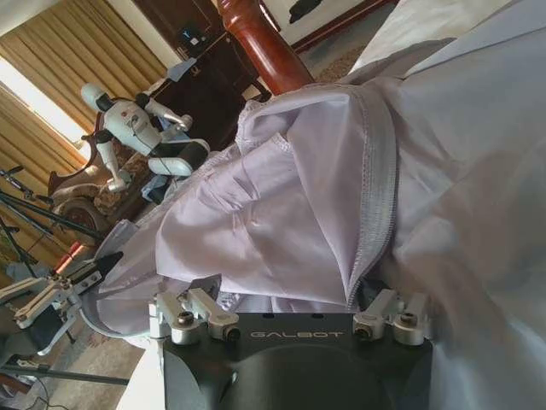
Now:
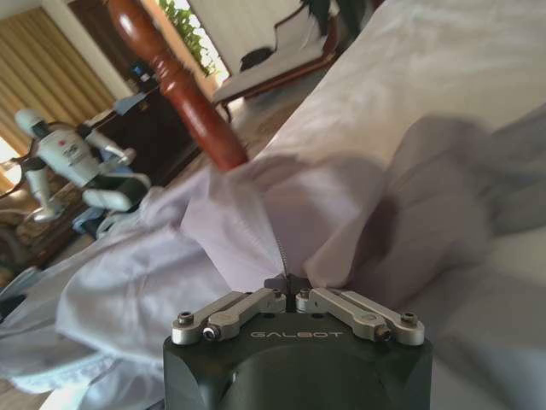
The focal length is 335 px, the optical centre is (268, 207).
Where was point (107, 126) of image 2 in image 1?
[163, 94]
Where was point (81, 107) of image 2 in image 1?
[136, 81]
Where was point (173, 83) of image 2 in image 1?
[236, 16]
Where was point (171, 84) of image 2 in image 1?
[234, 18]
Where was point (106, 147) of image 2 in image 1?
[164, 114]
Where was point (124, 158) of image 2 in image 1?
[182, 125]
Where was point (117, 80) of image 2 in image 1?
[167, 50]
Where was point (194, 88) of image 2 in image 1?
[259, 17]
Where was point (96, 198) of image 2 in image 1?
[160, 166]
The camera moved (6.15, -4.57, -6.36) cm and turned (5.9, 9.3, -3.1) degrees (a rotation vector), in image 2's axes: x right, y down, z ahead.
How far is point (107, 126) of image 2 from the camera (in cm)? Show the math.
Same point in image 1: (163, 94)
Lens distortion: small
Corrected for the turn = (163, 94) rotated by (-5.9, -9.3, 3.1) degrees = (110, 118)
Disparity in y = 118 - 126 = -8 px, too small to triangulate
Depth by eye ≈ 287.1 cm
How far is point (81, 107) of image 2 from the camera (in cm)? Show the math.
Same point in image 1: (136, 81)
Lens distortion: small
Corrected for the turn = (136, 81) rotated by (-5.9, -9.3, 3.1) degrees = (81, 102)
Disparity in y = 102 - 107 = -5 px, too small to triangulate
Depth by eye ≈ 466.9 cm
